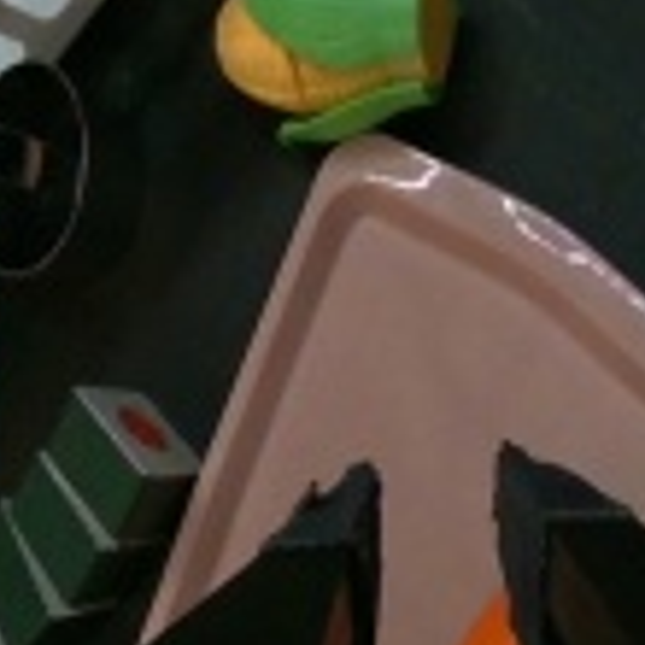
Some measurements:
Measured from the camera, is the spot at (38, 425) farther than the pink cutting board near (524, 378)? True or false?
True
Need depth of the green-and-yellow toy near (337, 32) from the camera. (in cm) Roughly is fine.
Looks like 28cm.
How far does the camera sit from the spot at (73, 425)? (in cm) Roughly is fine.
32cm, roughly.
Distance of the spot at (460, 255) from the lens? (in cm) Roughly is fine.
Roughly 29cm from the viewpoint.
